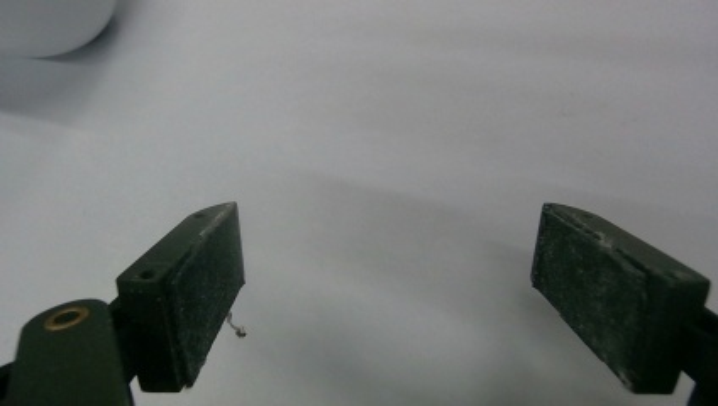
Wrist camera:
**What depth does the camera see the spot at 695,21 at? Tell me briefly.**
Maybe 12.5 cm.

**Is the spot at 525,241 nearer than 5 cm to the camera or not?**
No.

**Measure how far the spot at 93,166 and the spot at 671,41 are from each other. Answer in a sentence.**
My estimate is 23.9 cm.

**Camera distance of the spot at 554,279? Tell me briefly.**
About 8.4 cm.

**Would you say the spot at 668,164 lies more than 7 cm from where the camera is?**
Yes.

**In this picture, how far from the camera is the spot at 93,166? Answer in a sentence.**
It's about 17.2 cm away.

